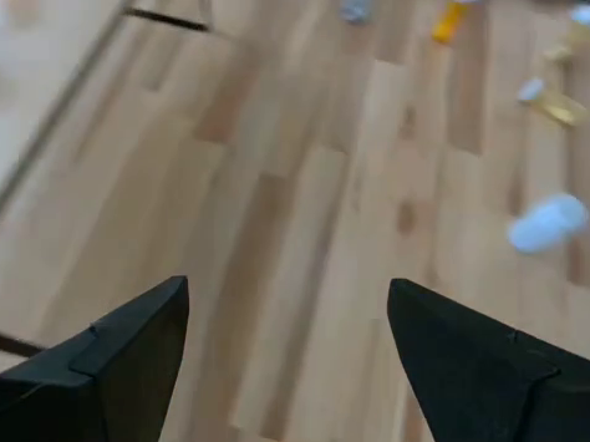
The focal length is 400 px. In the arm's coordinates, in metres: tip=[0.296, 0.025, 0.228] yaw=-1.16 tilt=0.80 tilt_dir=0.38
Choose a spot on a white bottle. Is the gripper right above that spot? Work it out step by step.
White bottle: pixel (554, 219)
Spot straight below the gripper: (264, 383)
Error right in the image ≈ 0.246 m
Error up in the image ≈ 0.123 m
Image right, in the arm's axes = (cos(yaw), sin(yaw)) = (cos(-1.16), sin(-1.16)) = (0.399, -0.917)
Image up, in the arm's axes = (-sin(yaw), cos(yaw)) = (0.917, 0.399)
Move = error right × image right + error up × image up = 0.246 × (0.399, -0.917) + 0.123 × (0.917, 0.399) = (0.211, -0.177) m
Target = tip + move = (0.296, 0.025) + (0.211, -0.177) = (0.507, -0.152) m
Distance to move = √(0.211² + (-0.177)²) = 0.275 m
Lined up (within 0.02 m)? 0.275 ≥ 0.02, so no
